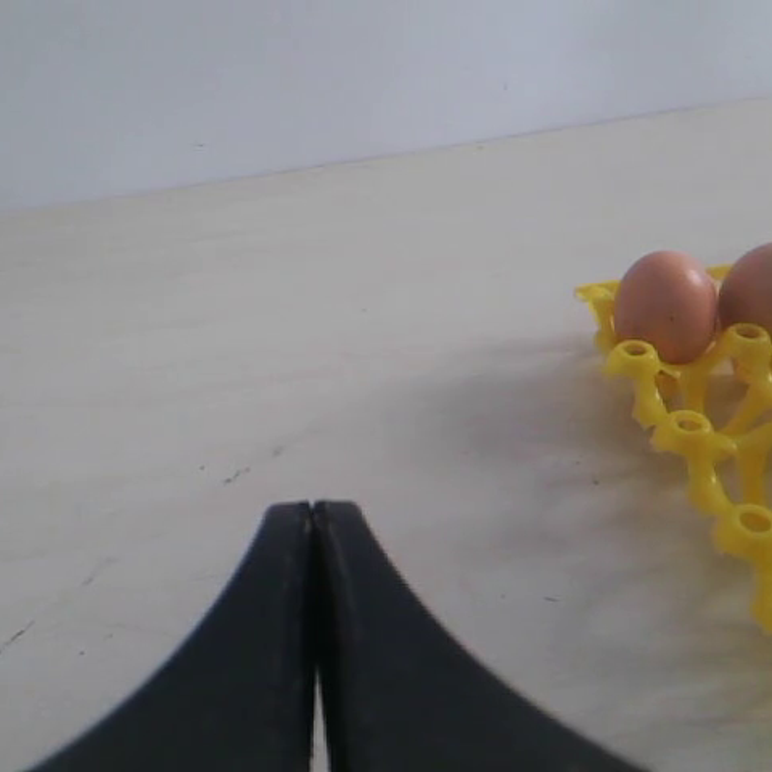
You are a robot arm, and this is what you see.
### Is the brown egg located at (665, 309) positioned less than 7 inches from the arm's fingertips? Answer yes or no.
no

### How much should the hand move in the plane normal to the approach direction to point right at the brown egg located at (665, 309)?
6.0 inches right; 1.2 inches down

